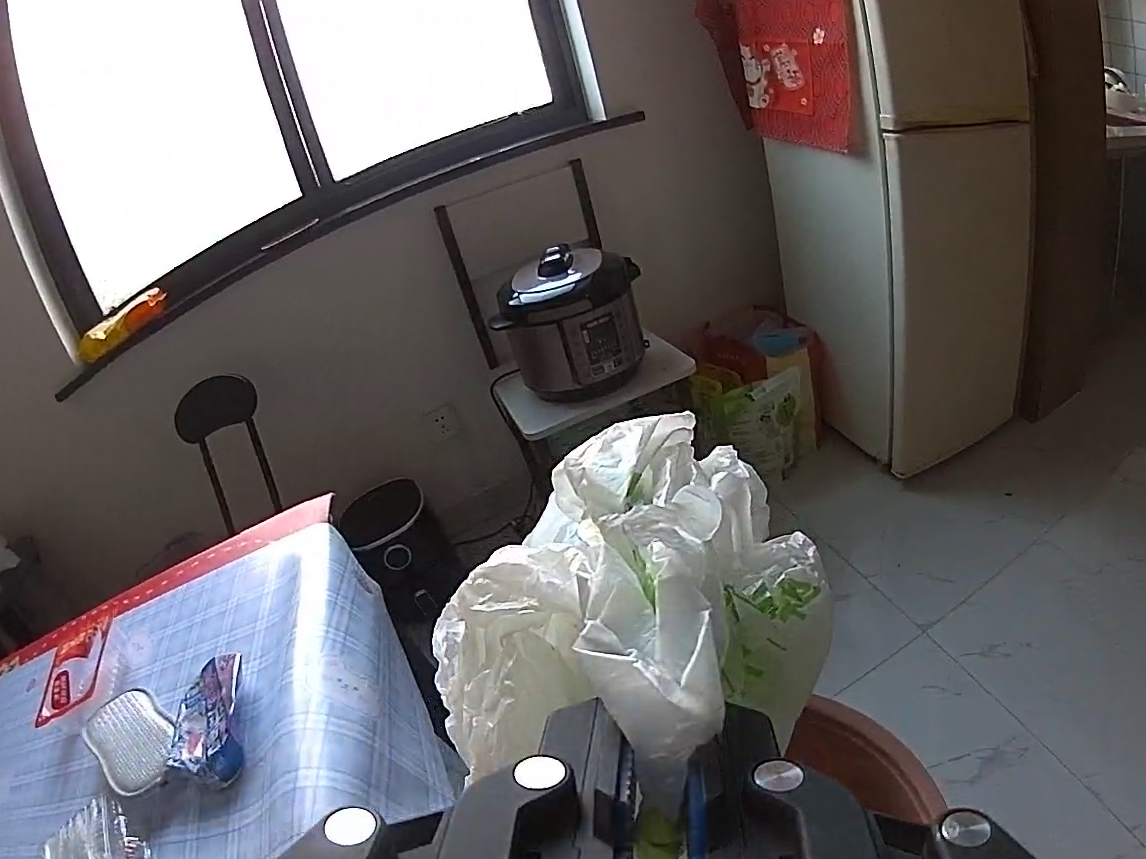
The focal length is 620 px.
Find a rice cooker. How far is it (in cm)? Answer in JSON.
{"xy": [566, 312], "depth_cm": 109.3}
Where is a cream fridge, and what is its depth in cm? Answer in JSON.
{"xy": [905, 235], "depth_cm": 105.9}
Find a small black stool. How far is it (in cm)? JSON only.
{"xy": [221, 403], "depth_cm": 102.6}
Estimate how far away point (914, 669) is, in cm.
108.6
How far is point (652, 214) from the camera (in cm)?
144.9
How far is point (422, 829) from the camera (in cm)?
7.0
